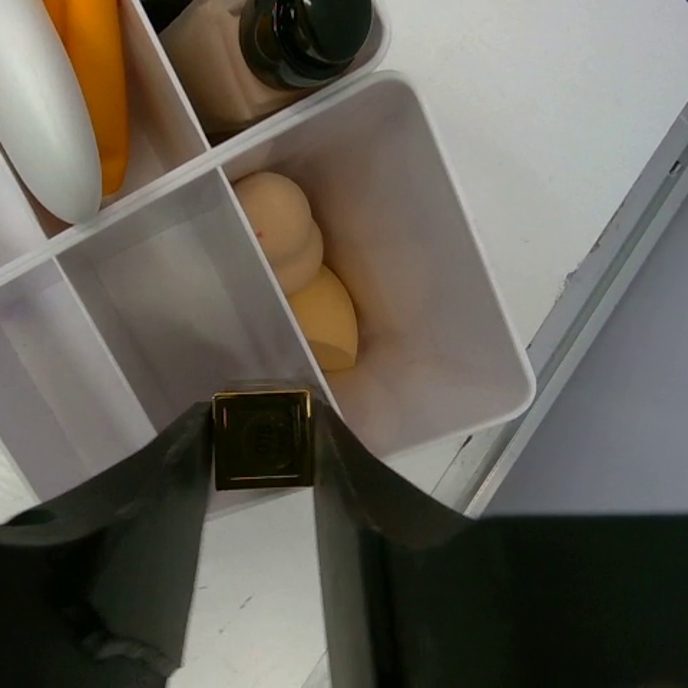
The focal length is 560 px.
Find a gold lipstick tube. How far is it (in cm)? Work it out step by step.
Location: (265, 443)
Endpoints: (262, 390), (264, 487)
Size in pixels = √((264 − 262)² + (487 − 390)²) = 97 px
Actual size ≈ 2.4 cm
Distance from the camera = focal length × actual size ÷ size in pixels = 560 × 2.4 ÷ 97 = 13.9 cm
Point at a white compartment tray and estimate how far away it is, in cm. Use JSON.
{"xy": [446, 215], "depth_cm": 14.8}
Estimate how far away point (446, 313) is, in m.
0.173
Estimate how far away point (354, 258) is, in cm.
22.0
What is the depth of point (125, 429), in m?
0.258
